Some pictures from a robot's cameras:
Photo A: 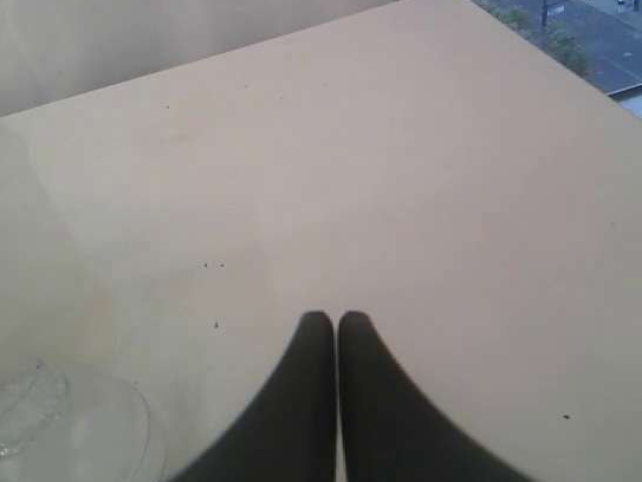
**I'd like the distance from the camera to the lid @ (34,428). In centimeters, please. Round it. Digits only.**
27

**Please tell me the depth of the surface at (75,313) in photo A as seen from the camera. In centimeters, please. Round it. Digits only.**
38

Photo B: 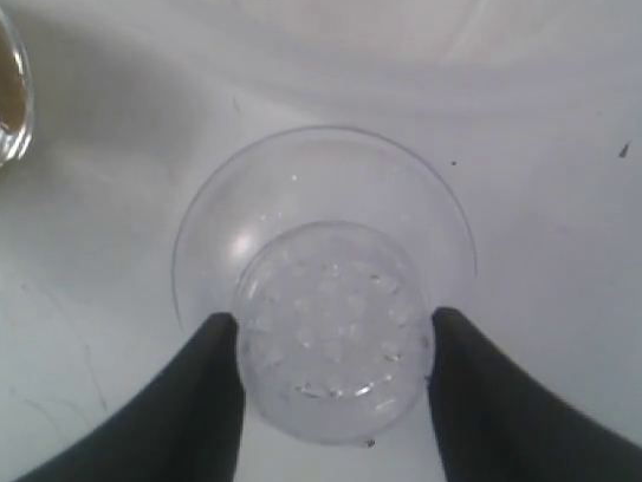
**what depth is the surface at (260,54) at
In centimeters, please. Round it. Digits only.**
18

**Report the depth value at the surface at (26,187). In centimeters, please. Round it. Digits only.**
18

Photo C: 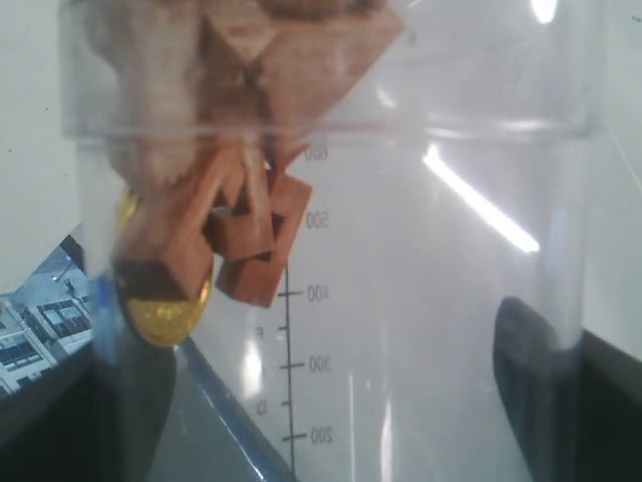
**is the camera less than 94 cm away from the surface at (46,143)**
yes

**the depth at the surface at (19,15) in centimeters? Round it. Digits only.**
32

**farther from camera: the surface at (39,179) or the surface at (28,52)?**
surface at (39,179)

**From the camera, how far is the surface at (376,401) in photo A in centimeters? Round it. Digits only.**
8

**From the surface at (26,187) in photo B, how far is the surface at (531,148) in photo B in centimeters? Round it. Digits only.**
16

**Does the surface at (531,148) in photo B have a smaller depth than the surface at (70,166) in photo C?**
yes

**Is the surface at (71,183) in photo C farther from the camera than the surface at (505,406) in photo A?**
yes

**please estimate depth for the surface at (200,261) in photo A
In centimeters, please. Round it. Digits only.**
41

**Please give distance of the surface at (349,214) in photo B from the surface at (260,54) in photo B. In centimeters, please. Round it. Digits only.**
6

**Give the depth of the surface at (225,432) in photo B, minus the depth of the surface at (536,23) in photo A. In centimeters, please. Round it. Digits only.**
-191

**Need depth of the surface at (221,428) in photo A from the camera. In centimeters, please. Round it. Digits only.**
31

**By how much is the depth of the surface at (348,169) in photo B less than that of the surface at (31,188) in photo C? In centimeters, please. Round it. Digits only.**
28

